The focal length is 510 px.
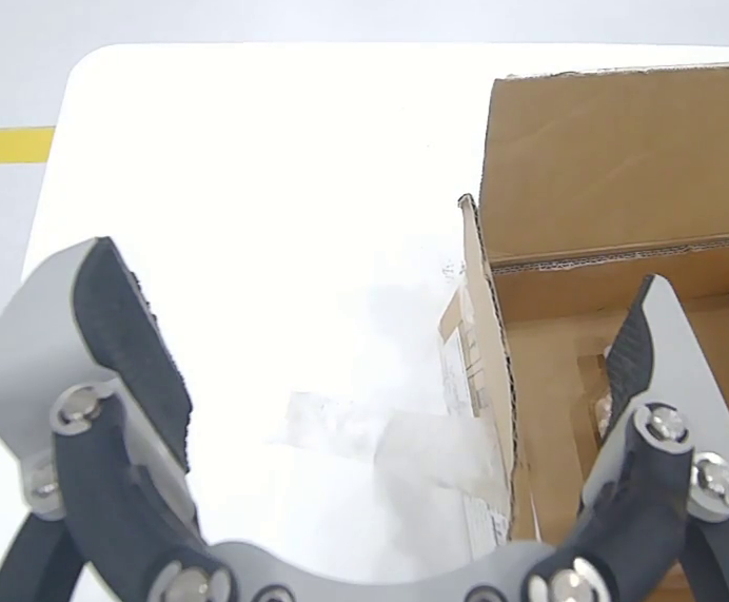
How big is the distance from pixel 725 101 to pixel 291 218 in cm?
36.4

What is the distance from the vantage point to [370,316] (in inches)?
18.54

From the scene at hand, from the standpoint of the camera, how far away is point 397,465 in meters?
0.434

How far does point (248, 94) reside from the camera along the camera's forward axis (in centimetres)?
53.4

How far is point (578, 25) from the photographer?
1359 mm

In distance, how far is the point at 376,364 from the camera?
1.506 feet

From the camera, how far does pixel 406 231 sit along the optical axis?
1.622 feet

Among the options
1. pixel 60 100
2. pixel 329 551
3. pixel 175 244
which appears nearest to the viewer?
pixel 329 551

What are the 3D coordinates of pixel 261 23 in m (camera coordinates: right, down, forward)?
(-0.286, -0.765, 1.335)

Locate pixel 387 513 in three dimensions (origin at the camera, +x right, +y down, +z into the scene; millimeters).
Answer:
(19, 174, 426)

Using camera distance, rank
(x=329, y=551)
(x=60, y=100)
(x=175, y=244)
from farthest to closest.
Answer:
(x=60, y=100), (x=175, y=244), (x=329, y=551)

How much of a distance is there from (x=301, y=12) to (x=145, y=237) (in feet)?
3.739

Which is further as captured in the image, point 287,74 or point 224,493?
point 287,74

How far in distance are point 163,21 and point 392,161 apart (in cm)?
118.0

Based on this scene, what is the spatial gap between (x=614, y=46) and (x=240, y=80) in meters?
0.441

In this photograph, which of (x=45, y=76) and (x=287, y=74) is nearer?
(x=287, y=74)

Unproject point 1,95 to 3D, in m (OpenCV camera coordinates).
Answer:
(-0.938, -0.526, 1.254)

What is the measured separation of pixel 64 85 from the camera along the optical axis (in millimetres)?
1265

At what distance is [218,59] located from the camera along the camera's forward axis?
1.793ft

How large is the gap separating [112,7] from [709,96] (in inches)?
62.29

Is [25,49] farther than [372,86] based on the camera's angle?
Yes

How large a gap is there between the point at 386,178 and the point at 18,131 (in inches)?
46.30

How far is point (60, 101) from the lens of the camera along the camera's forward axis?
4.109ft
